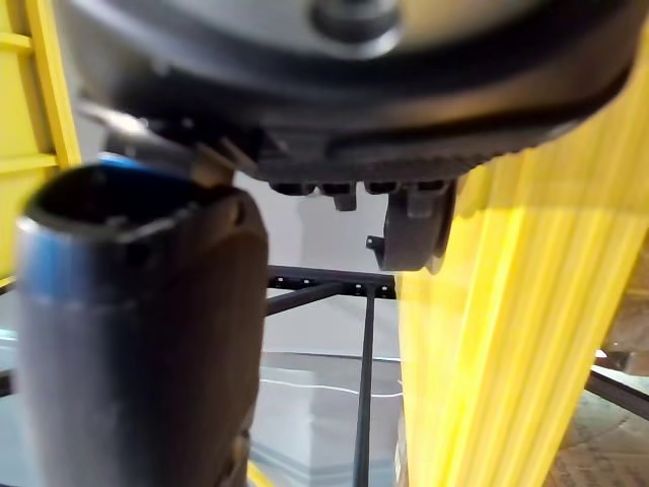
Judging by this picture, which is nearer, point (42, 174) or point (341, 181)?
point (341, 181)

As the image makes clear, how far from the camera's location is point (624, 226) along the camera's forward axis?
0.264 feet

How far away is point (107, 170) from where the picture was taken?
5.4 cm

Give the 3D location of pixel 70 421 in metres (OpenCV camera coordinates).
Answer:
(-0.041, 0.027, 0.047)

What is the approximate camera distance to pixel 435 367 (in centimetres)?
15.0

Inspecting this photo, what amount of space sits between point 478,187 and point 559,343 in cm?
5.8

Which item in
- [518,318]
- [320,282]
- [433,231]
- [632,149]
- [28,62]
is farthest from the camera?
[320,282]

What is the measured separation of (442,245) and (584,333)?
0.195ft

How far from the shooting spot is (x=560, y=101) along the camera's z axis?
0.051 metres

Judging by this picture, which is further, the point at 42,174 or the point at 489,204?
the point at 42,174

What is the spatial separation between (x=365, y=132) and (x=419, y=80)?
0.012 meters

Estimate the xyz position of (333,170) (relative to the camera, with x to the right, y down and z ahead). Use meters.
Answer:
(0.001, -0.019, 0.072)

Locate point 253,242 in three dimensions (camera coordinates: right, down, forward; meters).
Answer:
(-0.017, -0.001, 0.067)

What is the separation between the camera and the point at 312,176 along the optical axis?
0.249ft

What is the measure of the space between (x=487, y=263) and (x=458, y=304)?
23mm

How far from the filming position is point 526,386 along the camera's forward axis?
0.340ft

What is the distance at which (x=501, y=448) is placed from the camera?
114mm

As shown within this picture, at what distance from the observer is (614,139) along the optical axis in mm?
74

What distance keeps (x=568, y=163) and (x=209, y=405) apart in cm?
10.4

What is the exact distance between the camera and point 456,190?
12.1 cm

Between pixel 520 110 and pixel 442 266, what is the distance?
10.5 cm

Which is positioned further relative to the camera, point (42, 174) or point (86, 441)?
point (42, 174)

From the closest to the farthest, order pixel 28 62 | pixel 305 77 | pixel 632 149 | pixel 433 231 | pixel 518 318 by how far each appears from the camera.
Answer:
pixel 305 77, pixel 632 149, pixel 518 318, pixel 433 231, pixel 28 62
